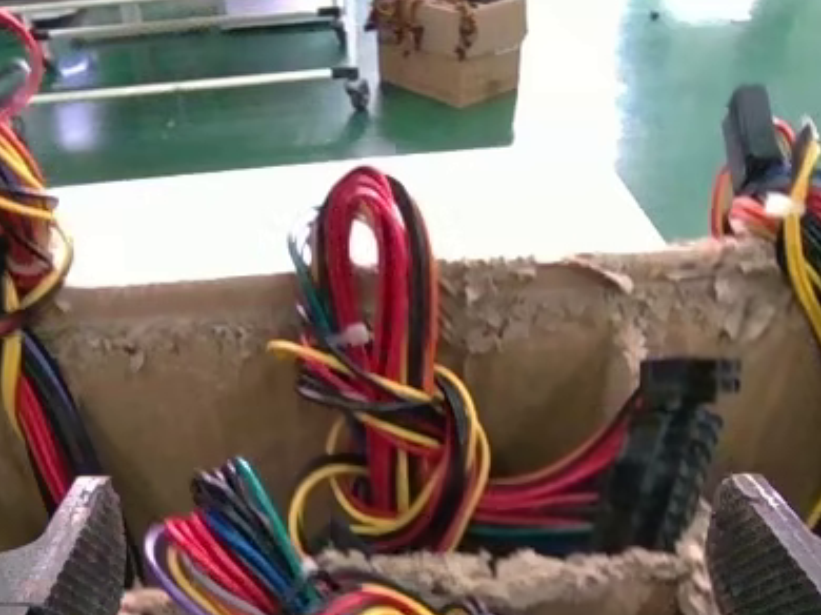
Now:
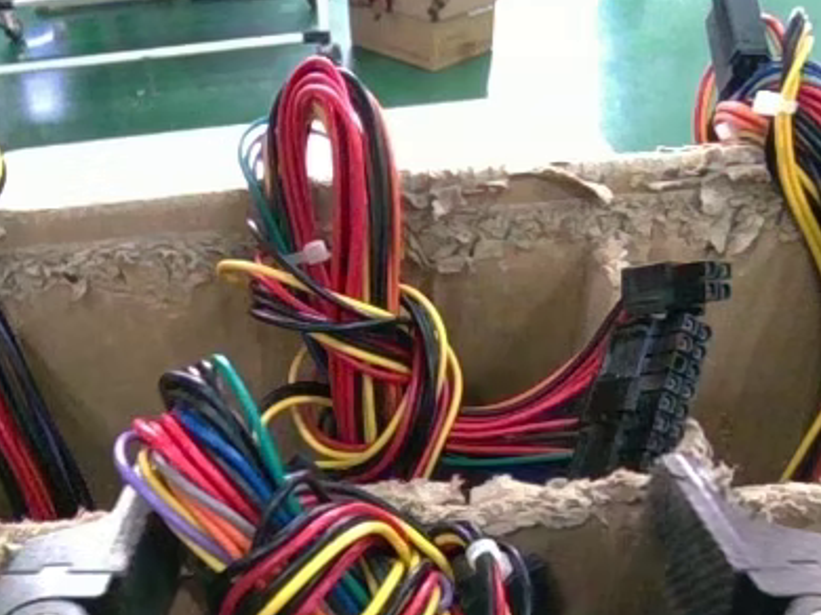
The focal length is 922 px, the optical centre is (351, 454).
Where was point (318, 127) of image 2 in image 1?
[364, 224]
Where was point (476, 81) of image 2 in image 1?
[502, 119]
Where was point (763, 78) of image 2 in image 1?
[774, 180]
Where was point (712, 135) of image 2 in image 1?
[727, 228]
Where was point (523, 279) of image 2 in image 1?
[548, 358]
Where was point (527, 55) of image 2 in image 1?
[552, 94]
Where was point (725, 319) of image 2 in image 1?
[736, 406]
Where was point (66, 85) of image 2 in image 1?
[98, 114]
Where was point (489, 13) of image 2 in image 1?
[515, 52]
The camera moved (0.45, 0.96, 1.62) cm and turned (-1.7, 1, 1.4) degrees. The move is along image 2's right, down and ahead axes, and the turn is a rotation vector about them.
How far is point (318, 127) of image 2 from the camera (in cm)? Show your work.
Match in image 1: (364, 224)
Lens distortion: small
Corrected for the turn = (364, 224) rotated by (1.7, -1, -1.4) degrees = (342, 195)
Parallax in y = 195 - 127 = 68 px
Pixels from centre = 195 - 454 = -259 px
Depth = (focal length × move down - pixels from centre × move ahead) / parallax = (922 × 0.96 - (-259) × 1.62) / 68 = (885.12 - (-419.58)) / 68 = 1304.7 / 68 = 19.2 cm
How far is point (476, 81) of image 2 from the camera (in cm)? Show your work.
Match in image 1: (502, 119)
Lens distortion: small
Corrected for the turn = (502, 119) rotated by (1.7, -1, -1.4) degrees = (479, 85)
Parallax in y = 85 - 81 = 4 px, too small to triangulate
Estimated depth ≈ 263.0 cm
